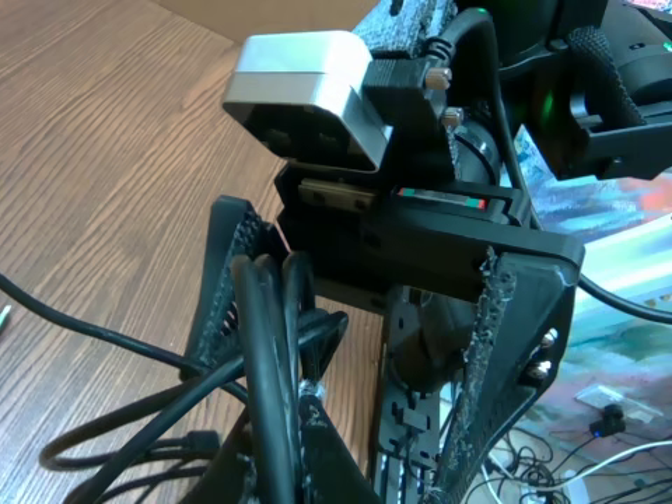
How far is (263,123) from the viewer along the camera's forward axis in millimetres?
137

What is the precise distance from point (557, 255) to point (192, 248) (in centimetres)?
45.0

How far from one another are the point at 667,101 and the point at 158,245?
17.97 inches

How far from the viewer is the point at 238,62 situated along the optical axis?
133 millimetres

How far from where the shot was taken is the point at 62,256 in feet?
1.451

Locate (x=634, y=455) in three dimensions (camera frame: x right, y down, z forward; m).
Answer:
(0.942, 0.647, 1.527)

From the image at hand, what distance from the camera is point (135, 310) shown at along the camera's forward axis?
44.4 cm

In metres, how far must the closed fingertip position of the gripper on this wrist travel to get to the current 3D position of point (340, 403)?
0.412

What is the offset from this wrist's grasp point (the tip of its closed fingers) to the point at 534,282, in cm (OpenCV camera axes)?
(6.5, -2.5, 3.8)

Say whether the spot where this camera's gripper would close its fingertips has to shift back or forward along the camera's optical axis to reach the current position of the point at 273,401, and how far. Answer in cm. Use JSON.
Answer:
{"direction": "back", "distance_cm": 2.0}

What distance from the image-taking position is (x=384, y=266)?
0.613 ft

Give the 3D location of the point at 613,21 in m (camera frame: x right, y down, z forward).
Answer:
(0.124, -0.103, 0.215)

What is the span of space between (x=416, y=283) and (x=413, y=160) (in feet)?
0.161

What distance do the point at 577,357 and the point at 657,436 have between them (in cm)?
43.2

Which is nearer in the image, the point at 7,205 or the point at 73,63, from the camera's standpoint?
the point at 7,205

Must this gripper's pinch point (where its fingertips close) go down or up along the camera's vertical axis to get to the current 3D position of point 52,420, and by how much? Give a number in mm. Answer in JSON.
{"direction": "down", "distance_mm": 107}

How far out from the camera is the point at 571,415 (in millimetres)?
1588

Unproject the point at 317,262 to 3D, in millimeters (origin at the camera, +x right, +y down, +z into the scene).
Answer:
(-9, 5, 210)

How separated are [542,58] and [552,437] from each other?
180.1 centimetres

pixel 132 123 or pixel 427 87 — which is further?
pixel 132 123

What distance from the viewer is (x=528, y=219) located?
0.514 ft

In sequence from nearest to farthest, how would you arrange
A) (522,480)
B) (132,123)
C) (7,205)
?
1. (7,205)
2. (132,123)
3. (522,480)

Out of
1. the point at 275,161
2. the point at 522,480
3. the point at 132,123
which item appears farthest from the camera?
the point at 522,480

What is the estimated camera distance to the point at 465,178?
189mm

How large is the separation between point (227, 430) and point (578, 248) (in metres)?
0.369

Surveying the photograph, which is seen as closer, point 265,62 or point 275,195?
point 265,62

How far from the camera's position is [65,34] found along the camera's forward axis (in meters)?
0.648
